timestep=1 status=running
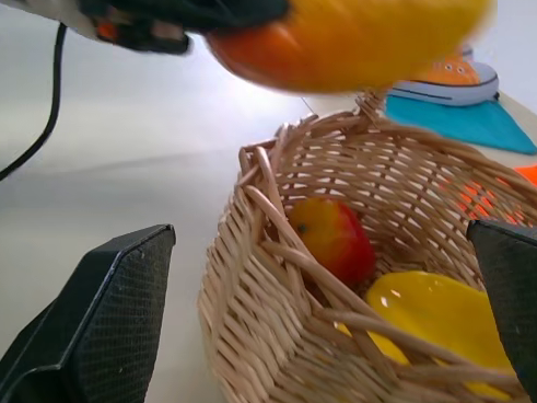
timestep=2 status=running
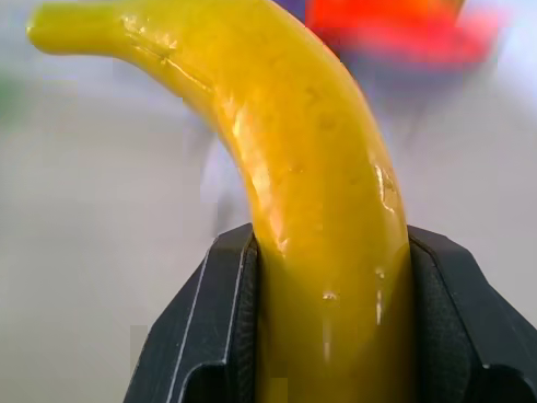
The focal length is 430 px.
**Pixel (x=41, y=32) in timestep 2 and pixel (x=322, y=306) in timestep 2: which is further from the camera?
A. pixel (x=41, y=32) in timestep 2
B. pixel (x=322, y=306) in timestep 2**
A

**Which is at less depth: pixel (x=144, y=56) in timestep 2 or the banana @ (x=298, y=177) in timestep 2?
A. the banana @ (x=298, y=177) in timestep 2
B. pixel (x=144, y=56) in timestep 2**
A

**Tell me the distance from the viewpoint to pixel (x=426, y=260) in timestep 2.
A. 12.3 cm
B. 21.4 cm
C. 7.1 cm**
C

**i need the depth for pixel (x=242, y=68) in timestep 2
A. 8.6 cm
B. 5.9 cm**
A

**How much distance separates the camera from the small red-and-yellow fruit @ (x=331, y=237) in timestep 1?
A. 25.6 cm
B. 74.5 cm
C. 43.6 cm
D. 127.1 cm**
A

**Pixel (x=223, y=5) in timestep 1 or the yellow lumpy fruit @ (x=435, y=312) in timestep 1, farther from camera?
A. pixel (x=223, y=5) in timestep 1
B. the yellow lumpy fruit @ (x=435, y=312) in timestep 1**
B

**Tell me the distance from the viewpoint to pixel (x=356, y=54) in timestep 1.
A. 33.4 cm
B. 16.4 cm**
B

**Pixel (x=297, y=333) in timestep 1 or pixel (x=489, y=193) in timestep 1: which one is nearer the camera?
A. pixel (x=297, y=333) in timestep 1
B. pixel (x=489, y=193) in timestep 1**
A

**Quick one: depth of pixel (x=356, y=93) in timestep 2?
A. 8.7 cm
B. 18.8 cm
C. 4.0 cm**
A

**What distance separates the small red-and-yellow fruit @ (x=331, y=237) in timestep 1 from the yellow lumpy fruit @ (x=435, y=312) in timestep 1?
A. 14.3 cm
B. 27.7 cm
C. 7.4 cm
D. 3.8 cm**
C

